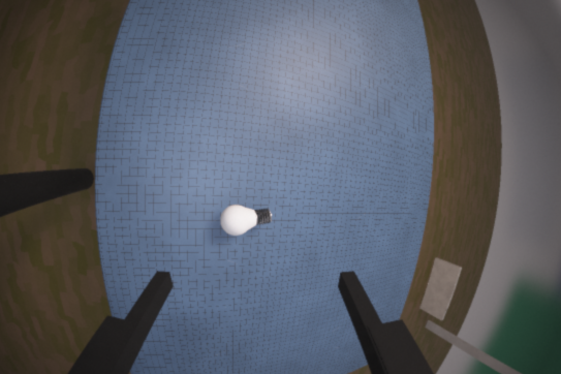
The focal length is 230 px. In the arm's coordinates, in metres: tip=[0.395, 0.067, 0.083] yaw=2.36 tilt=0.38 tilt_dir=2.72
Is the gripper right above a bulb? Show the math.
Bulb: at (243, 219)
Where the gripper would land: (221, 231)
Offset right in the image: about 0.017 m
Offset up in the image: about 0.018 m
Image right, in the arm's axes = (cos(yaw), sin(yaw)) = (cos(2.36), sin(2.36)) = (-0.710, 0.704)
Image up, in the arm's axes = (-sin(yaw), cos(yaw)) = (-0.704, -0.710)
Move = offset right * image right + offset up * image up = 0.017 * (-0.710, 0.704) + 0.018 * (-0.704, -0.710) = (-0.025, -0.001) m
Goal = tip + move = (0.395, 0.067) + (-0.025, -0.001) = (0.370, 0.066) m
Length of the move = sqrt((-0.025)^2 + (-0.001)^2) = 0.025 m
Lined up (within 0.02 m)? 0.025 >= 0.02, so no
